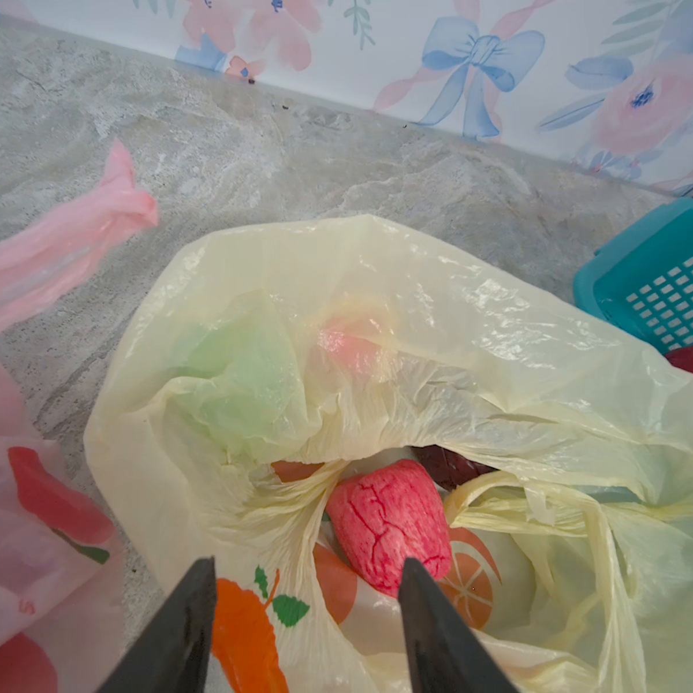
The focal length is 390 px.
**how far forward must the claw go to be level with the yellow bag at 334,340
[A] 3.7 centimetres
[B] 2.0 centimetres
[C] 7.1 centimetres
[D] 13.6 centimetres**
[D] 13.6 centimetres

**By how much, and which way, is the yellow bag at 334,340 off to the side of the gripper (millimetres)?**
right by 14 millimetres

